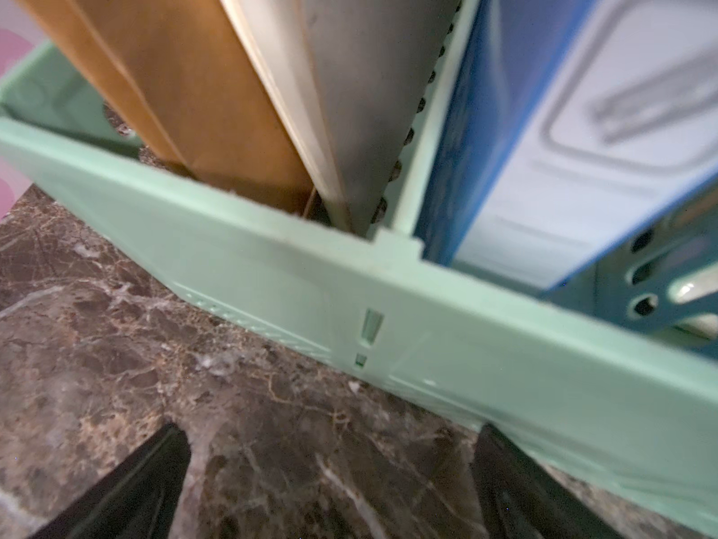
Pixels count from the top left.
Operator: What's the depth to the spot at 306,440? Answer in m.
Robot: 0.108
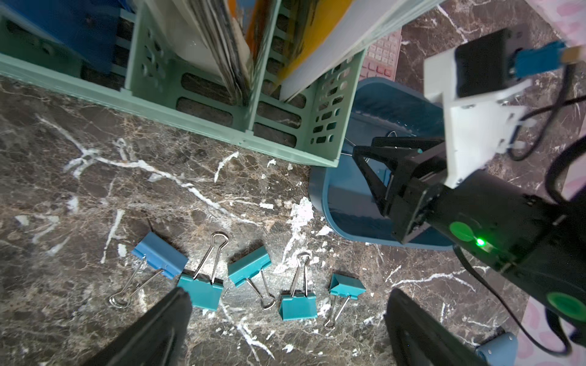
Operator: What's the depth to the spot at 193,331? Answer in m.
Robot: 0.249
